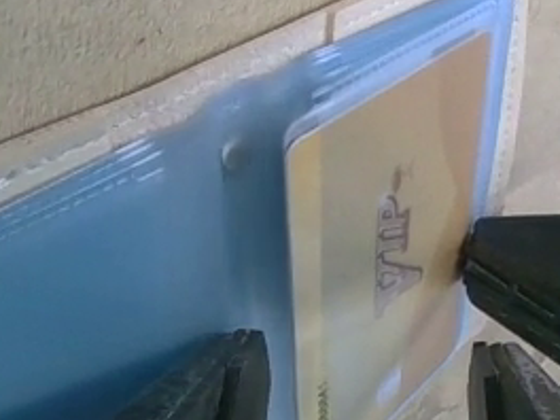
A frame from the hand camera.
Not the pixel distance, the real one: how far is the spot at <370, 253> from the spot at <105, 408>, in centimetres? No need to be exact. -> 6
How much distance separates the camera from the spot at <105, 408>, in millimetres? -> 136
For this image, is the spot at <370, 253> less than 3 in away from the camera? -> No
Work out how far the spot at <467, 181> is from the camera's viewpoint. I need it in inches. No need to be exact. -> 7
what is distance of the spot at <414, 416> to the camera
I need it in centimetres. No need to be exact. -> 23
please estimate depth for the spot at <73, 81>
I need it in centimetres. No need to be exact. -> 12
